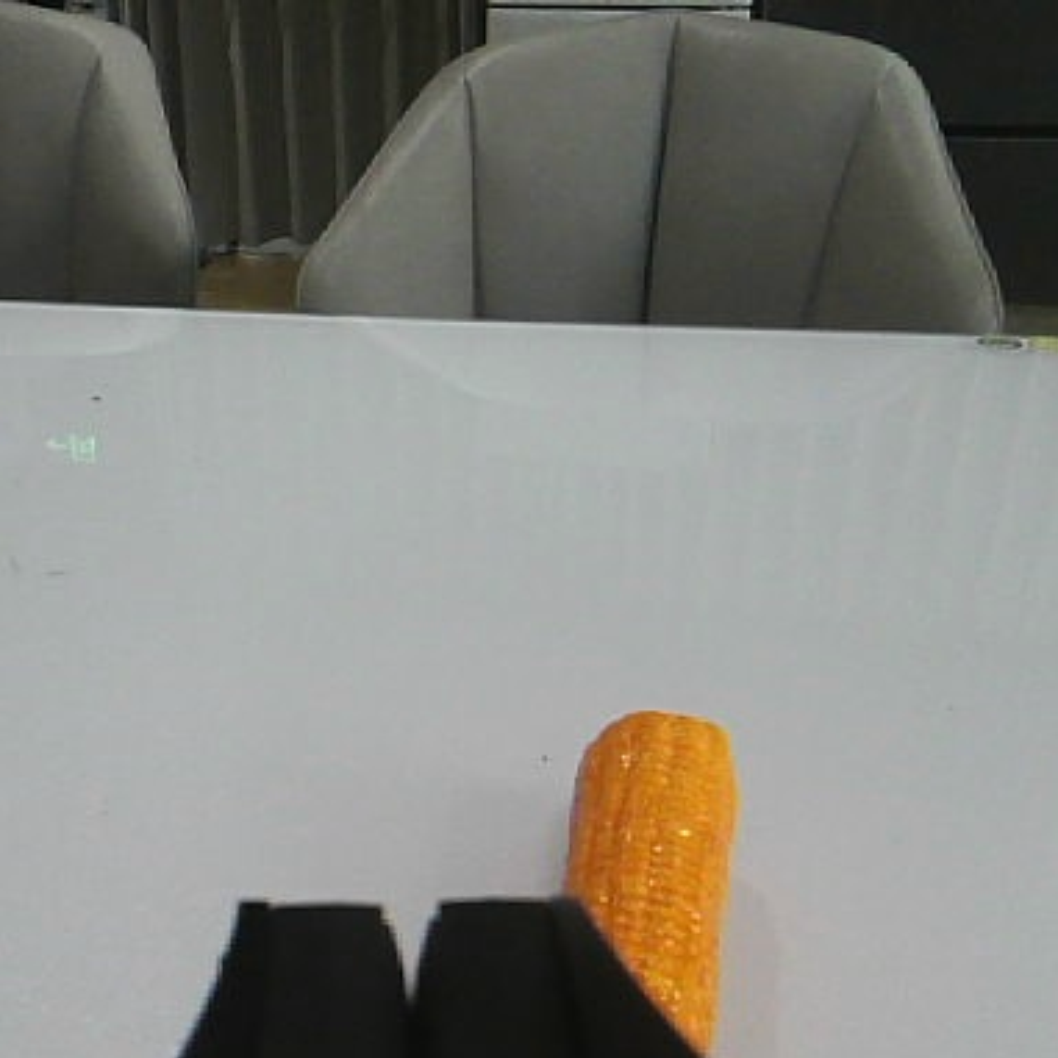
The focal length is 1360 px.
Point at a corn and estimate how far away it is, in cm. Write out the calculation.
Pixel: (653, 859)
Edges: (567, 871), (727, 887)
Apparent span = √((727 − 567)² + (887 − 871)²) = 161 px
Actual span ≈ 3.9 cm
Depth = focal length × actual span / apparent span = 1360 × 3.9 / 161 = 32.9 cm
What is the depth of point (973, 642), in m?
0.507
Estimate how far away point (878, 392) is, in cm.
74.9
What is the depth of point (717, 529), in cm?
59.8
